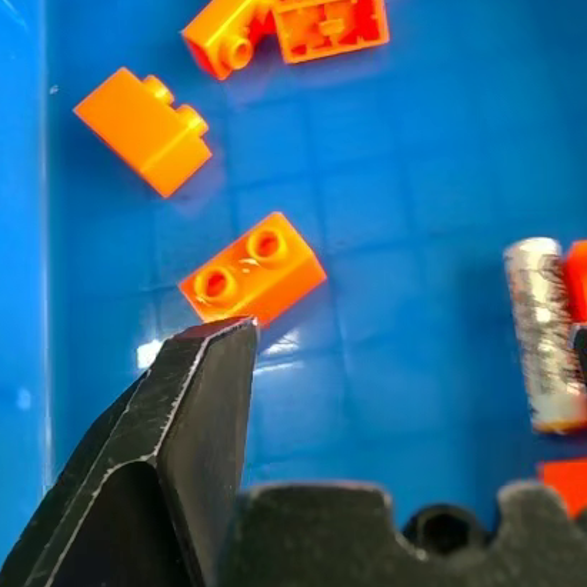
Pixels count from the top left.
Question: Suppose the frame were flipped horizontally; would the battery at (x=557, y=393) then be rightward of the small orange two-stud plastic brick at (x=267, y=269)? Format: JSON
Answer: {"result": "no"}

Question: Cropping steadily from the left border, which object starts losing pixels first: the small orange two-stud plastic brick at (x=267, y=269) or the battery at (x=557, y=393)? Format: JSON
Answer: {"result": "the small orange two-stud plastic brick"}

